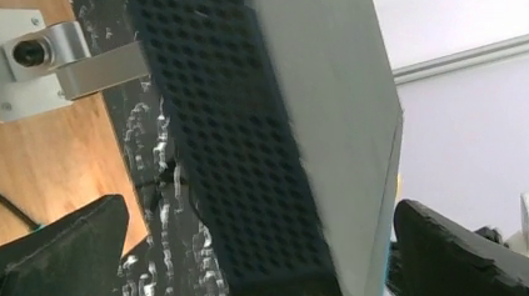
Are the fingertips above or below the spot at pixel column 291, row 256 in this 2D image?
Above.
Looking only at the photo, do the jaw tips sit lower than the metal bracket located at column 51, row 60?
Yes.
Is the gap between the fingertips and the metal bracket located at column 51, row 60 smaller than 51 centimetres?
Yes.
